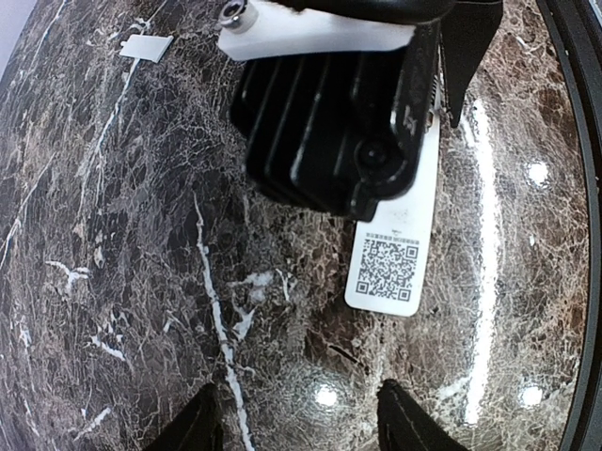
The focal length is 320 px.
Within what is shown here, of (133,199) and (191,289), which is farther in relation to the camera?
(133,199)

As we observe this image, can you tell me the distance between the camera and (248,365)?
0.575 feet

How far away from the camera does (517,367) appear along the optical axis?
0.442 ft

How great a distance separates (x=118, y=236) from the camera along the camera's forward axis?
0.699ft

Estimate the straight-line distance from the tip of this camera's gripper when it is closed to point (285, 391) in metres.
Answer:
0.086

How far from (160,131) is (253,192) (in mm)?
92

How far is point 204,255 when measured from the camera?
19.1 cm

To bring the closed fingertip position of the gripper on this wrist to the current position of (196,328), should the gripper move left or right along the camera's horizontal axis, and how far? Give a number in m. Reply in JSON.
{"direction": "left", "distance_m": 0.063}

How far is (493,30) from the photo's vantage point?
0.076m

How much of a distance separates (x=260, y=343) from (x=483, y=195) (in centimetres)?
14.8

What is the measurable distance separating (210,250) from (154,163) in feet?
0.259

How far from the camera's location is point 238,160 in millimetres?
193

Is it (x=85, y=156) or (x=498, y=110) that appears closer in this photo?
(x=498, y=110)

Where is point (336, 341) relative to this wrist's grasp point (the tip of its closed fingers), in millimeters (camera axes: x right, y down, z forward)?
(21, 7, 72)

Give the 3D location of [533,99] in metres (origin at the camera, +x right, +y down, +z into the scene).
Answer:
(0.146, -0.078, 0.148)

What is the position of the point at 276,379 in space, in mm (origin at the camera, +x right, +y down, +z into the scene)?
(-10, 87, 170)

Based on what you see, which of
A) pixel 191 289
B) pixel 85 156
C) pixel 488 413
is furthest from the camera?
pixel 85 156

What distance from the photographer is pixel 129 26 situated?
0.248 meters

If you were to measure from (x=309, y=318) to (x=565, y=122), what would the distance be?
0.642 feet

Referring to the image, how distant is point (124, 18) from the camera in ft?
0.833

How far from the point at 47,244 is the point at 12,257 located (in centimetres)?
8.3

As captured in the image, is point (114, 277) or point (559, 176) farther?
point (114, 277)

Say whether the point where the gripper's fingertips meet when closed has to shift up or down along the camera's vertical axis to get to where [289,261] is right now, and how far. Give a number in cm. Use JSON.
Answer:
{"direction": "up", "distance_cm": 3.5}

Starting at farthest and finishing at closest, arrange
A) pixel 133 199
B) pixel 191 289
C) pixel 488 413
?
pixel 133 199 → pixel 191 289 → pixel 488 413

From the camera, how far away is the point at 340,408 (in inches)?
6.24

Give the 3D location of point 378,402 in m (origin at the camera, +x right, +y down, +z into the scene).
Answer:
(0.045, 0.092, 0.148)

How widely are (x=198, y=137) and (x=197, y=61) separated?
0.218 feet
